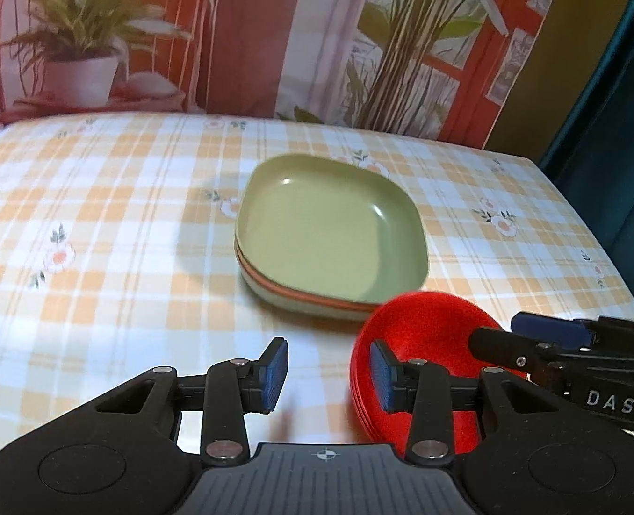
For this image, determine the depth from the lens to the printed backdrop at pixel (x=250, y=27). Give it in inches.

15.1 in

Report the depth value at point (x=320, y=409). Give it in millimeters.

192 mm

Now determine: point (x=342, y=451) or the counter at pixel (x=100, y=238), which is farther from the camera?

The counter at pixel (x=100, y=238)

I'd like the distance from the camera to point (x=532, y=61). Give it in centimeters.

42.8 cm

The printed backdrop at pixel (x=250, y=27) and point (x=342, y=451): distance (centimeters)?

47.9 cm

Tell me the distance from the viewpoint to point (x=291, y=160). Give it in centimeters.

27.9 cm

